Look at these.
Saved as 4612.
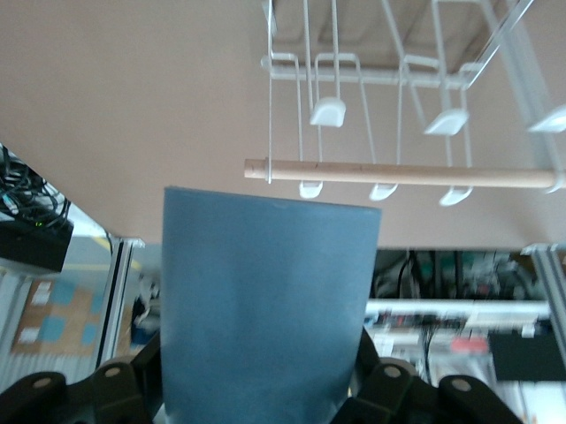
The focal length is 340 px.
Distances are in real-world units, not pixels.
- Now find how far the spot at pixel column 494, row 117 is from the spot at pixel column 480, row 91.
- 2.6 in
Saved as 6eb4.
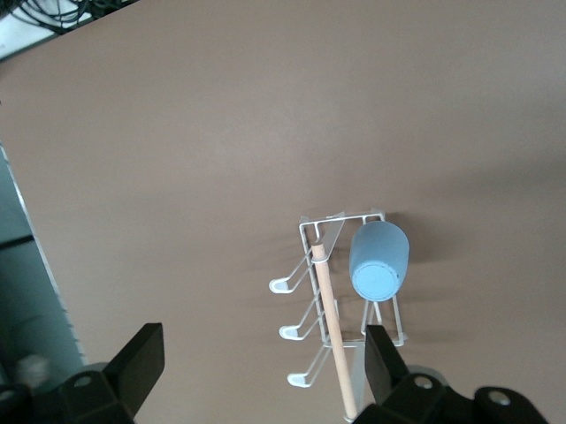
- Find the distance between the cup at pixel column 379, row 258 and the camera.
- 15.0 in
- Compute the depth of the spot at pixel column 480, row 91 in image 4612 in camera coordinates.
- 16.1 in
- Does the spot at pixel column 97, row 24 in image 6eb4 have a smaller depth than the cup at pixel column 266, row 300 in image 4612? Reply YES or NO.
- NO
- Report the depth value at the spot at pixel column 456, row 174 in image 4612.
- 9.9 in
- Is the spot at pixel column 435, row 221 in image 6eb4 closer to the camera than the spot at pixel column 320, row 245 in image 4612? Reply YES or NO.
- NO
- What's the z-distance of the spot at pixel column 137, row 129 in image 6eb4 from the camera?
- 24.2 in
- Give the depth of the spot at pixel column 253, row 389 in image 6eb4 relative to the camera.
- 27.2 in
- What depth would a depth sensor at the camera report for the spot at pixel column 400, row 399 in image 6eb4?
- 3.9 in
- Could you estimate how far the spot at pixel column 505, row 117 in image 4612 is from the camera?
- 17.9 in
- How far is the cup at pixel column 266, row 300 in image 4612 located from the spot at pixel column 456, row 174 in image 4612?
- 8.0 in
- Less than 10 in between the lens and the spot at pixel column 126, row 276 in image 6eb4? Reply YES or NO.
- NO
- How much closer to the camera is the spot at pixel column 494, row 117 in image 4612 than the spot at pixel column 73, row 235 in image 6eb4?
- 10.7 in
